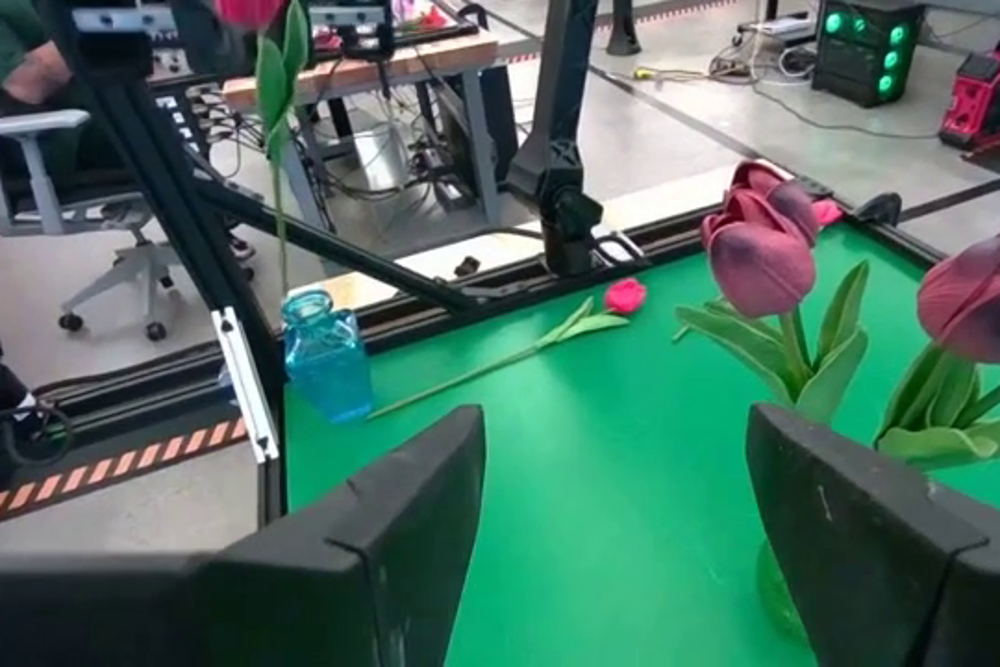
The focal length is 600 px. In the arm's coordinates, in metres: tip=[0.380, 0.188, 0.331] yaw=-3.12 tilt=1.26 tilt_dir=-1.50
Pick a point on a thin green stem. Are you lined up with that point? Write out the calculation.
Thin green stem: at (991, 399)
Going straight down, the gripper lands: below the image
Error right in the image ≈ 0.132 m
Error up in the image ≈ 0.079 m
Image right, in the arm's axes = (cos(yaw), sin(yaw)) = (cos(-3.12), sin(-3.12)) = (-1.000, -0.022)
Image up, in the arm's axes = (-sin(yaw), cos(yaw)) = (0.022, -1.000)
Move = error right × image right + error up × image up = 0.132 × (-1.000, -0.022) + 0.079 × (0.022, -1.000) = (-0.130, -0.082) m
New position = tip + move = (0.380, 0.188) + (-0.130, -0.082) = (0.250, 0.106) m
Distance to move = √((-0.130)² + (-0.082)²) = 0.154 m
Lined up (within 0.02 m)? 0.154 ≥ 0.02, so no
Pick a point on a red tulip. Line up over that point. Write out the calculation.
Red tulip: at (991, 288)
Going straight down, the gripper lands: below the image
Error right in the image ≈ 0.097 m
Error up in the image ≈ 0.053 m
Image right, in the arm's axes = (cos(yaw), sin(yaw)) = (cos(-3.12), sin(-3.12)) = (-1.000, -0.022)
Image up, in the arm's axes = (-sin(yaw), cos(yaw)) = (0.022, -1.000)
Move = error right × image right + error up × image up = 0.097 × (-1.000, -0.022) + 0.053 × (0.022, -1.000) = (-0.096, -0.055) m
New position = tip + move = (0.380, 0.188) + (-0.096, -0.055) = (0.284, 0.133) m
Distance to move = √((-0.096)² + (-0.055)²) = 0.111 m
Lined up already (within 0.02 m)? 0.111 ≥ 0.02, so no
